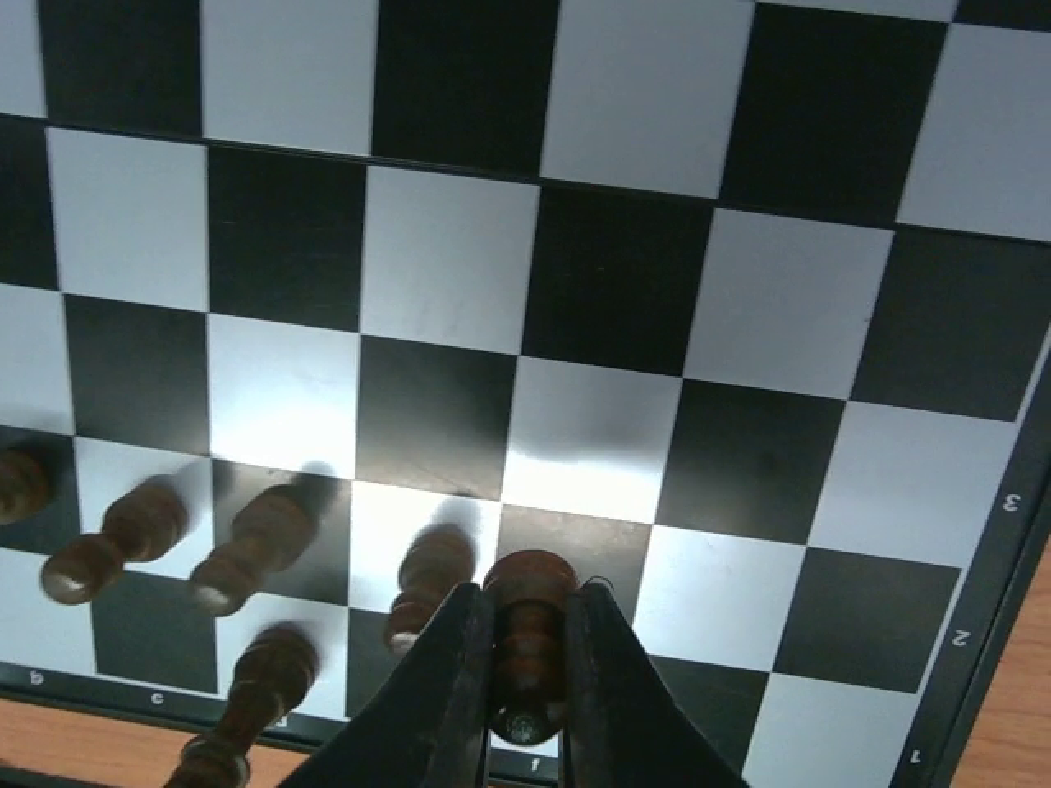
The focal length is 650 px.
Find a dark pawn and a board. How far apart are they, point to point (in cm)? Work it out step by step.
Dark pawn: at (531, 583), depth ≈ 9.4 cm
Board: at (662, 294), depth ≈ 11.9 cm
Gap across the image ≈ 5.2 cm
Depth gap = 11.9 − 9.4 = 2.5 cm
Total distance = √(gap across the image² + depth gap²) = √(5.2² + 2.5²) = 5.8 cm
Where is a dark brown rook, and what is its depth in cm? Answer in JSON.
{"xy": [143, 524], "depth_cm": 13.2}
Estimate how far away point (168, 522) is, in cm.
13.7
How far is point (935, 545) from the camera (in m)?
0.129
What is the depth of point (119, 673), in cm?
15.7
